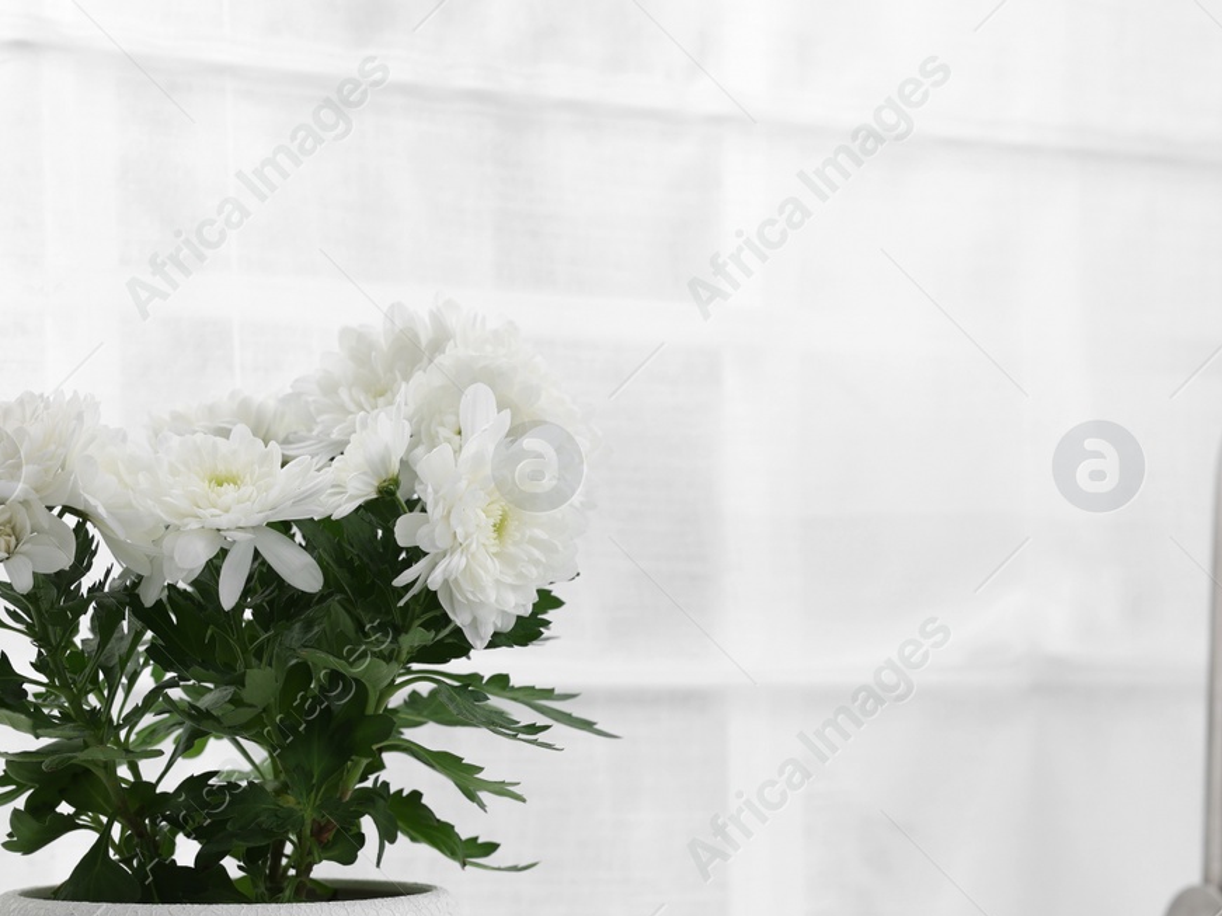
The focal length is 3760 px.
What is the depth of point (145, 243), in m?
1.263
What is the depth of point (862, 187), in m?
1.407
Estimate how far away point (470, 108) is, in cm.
132.4
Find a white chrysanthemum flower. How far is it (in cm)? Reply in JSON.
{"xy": [483, 530], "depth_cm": 102.2}
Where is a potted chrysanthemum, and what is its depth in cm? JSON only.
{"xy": [242, 784], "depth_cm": 107.4}
